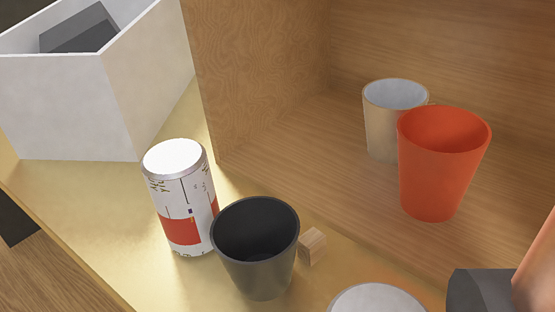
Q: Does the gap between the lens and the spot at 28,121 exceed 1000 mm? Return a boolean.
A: False
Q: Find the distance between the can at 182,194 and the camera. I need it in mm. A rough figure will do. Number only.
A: 400
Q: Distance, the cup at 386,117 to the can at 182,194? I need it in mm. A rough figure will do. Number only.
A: 254
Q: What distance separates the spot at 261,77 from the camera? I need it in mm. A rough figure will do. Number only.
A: 580
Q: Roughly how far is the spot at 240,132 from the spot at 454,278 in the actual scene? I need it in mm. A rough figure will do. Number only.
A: 387
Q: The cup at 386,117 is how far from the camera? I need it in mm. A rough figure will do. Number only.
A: 490
